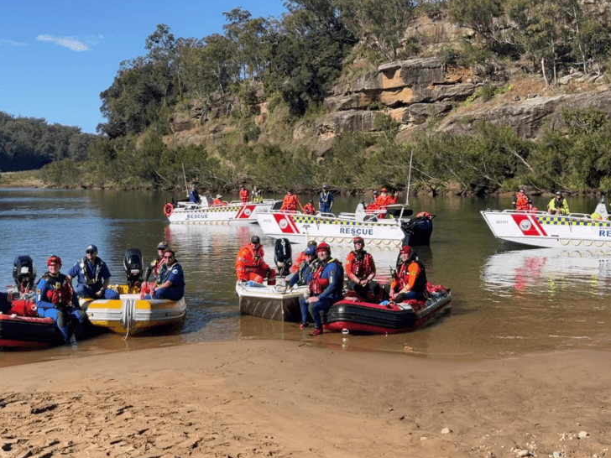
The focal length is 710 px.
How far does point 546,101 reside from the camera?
68118 millimetres

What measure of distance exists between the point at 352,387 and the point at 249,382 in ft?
4.58

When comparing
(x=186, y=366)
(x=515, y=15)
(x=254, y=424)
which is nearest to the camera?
(x=254, y=424)

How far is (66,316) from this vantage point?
13.3m

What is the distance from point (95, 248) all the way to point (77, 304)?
134 cm

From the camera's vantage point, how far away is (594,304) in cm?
1634

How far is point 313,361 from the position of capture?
1117 centimetres

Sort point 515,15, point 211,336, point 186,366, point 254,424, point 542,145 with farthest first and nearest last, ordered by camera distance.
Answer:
point 515,15
point 542,145
point 211,336
point 186,366
point 254,424

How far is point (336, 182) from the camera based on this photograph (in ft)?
259

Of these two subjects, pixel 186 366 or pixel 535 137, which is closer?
pixel 186 366

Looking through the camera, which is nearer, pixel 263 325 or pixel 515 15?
pixel 263 325

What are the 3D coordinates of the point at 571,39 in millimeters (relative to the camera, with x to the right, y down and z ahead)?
(29366, -21030, 77298)

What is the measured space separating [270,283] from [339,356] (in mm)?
4490

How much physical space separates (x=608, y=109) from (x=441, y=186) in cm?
1673

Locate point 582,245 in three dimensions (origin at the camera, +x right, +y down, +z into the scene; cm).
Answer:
(1021, 61, 2583)

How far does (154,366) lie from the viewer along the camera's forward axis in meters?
11.0

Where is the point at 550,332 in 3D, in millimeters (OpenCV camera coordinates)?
(4779, 2020, 13666)

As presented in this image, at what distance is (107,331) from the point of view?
1434 centimetres

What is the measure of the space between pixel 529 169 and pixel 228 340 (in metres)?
54.4

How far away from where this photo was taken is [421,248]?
2749 cm

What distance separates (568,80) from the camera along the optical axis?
7453 cm

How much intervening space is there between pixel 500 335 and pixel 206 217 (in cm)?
2854

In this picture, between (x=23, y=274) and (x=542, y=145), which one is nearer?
(x=23, y=274)
